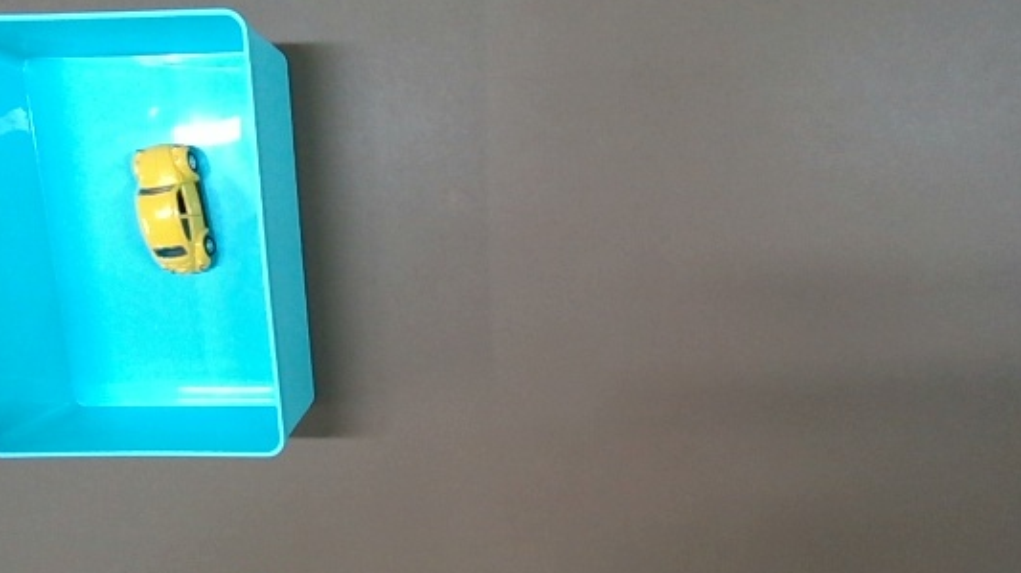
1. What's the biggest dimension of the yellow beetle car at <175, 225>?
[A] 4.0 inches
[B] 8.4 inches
A
